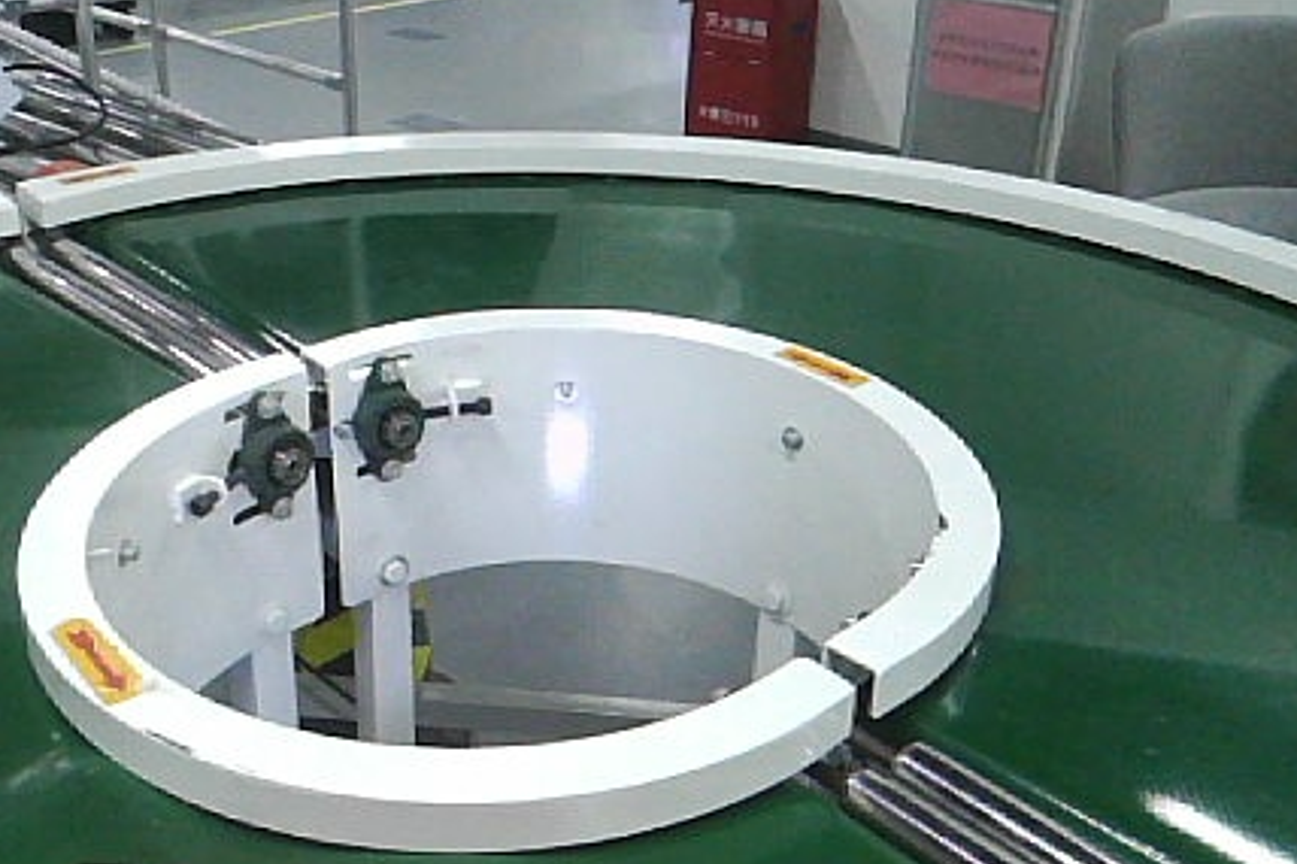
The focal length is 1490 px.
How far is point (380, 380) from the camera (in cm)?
120.3
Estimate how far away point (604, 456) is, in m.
1.283
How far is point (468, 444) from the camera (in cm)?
127.1
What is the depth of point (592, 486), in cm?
130.0
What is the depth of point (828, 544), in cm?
117.4
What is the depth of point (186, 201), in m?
1.629
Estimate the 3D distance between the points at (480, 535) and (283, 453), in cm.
24.8
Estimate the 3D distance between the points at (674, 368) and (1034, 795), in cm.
52.2
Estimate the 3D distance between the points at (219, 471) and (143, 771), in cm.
36.9
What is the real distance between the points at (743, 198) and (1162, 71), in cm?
86.3
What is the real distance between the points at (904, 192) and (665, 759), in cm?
102.6
